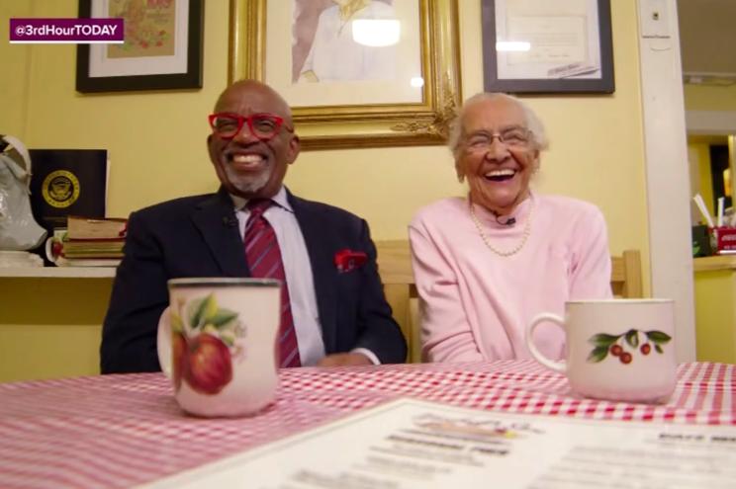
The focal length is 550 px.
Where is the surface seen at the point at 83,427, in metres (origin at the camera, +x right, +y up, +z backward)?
(-0.22, -0.14, -0.42)

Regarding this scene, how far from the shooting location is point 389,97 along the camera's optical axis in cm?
157

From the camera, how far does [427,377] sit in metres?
0.60

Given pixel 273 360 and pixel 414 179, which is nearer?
pixel 273 360

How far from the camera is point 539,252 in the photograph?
125 cm

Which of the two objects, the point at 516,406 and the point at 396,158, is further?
the point at 396,158

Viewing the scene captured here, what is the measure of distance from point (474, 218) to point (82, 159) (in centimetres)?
114

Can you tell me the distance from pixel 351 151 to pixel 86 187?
77cm

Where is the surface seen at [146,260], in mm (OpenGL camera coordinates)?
(-490, -35, -1215)

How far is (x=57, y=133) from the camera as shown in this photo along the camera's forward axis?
1680 millimetres

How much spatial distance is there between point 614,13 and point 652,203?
570 millimetres

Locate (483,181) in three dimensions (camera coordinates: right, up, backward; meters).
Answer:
(0.28, 0.15, -1.32)

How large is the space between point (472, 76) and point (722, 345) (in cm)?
120

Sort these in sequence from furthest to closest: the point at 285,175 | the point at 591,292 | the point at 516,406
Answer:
the point at 285,175
the point at 591,292
the point at 516,406

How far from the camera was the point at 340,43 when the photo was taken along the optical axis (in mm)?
1589

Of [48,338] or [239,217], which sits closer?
[239,217]

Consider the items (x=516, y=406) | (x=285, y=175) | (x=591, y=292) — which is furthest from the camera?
(x=285, y=175)

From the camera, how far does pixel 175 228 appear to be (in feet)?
4.03

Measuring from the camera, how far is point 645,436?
36 cm

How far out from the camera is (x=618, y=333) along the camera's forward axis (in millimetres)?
478

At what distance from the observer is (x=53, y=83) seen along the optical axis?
66.8 inches

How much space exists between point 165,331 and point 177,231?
0.76 metres

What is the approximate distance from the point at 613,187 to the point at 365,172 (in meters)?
0.71
